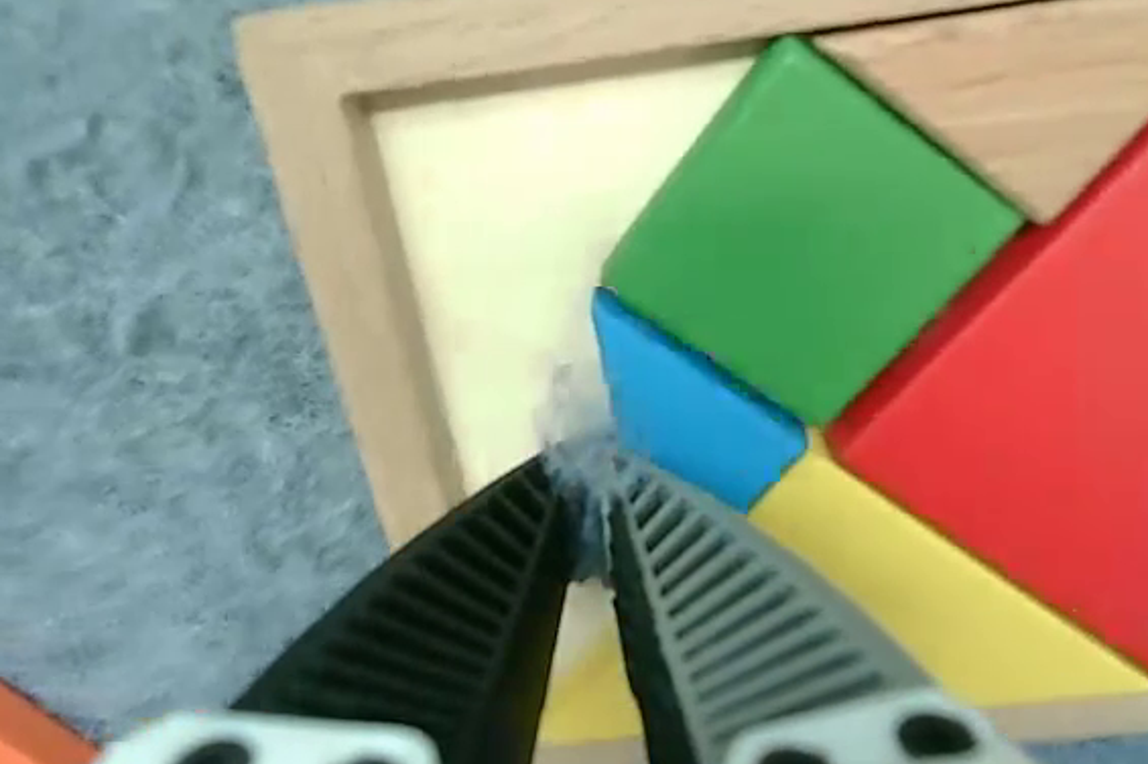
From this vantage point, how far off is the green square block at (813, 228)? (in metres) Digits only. 0.104
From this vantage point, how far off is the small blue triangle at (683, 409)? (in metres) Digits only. 0.113
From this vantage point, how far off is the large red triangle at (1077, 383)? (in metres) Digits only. 0.112
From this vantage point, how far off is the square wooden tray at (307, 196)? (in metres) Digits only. 0.106
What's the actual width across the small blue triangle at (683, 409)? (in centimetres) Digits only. 1.5
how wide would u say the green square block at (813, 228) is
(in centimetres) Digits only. 3.4
